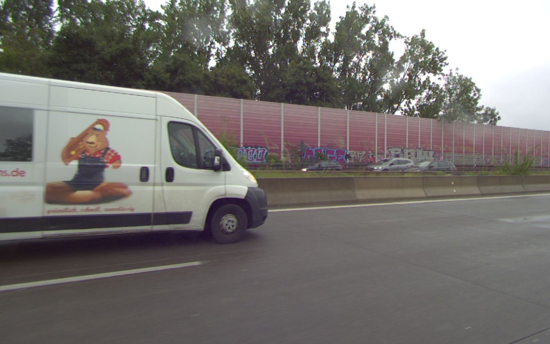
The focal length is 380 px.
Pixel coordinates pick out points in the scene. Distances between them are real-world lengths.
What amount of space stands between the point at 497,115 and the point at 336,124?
2604 centimetres

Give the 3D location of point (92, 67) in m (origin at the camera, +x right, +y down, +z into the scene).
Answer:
(-14.00, -7.74, 29.56)

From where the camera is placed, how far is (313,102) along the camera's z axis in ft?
125

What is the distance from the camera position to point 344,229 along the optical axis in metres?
7.57

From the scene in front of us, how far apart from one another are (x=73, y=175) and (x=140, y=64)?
30.1m

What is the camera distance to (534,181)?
18.9 meters

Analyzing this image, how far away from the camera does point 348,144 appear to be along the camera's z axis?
38183mm

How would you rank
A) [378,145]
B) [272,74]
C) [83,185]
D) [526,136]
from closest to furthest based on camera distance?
[83,185]
[378,145]
[272,74]
[526,136]

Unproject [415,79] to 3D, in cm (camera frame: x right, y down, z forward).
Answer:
(1996, -1252, 5281)

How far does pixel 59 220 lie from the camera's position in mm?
5251

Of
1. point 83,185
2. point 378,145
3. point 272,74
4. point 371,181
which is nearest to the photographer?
point 83,185

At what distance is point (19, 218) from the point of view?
508cm

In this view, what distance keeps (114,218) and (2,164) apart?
4.97ft

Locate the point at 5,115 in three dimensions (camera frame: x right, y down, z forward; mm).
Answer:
(-3467, -701, 4996)

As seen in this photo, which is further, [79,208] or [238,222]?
[238,222]

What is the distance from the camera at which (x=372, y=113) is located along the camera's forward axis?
3961cm

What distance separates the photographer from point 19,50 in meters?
29.1

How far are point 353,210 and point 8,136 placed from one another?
25.2 ft

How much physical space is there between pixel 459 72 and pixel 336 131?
21.0 meters

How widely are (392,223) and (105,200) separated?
5740mm

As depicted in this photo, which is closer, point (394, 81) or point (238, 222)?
point (238, 222)

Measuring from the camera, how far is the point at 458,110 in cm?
4398

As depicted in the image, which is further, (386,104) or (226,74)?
(386,104)
